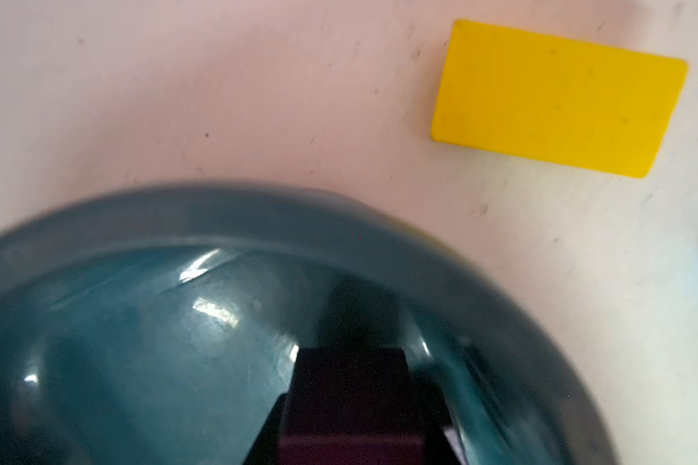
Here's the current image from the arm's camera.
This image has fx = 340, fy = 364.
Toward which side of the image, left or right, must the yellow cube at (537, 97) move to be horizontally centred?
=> left
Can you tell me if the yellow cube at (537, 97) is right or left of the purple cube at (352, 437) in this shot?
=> right
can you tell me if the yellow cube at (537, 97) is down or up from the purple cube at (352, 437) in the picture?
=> up
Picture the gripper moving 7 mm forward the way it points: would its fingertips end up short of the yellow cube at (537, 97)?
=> Yes.
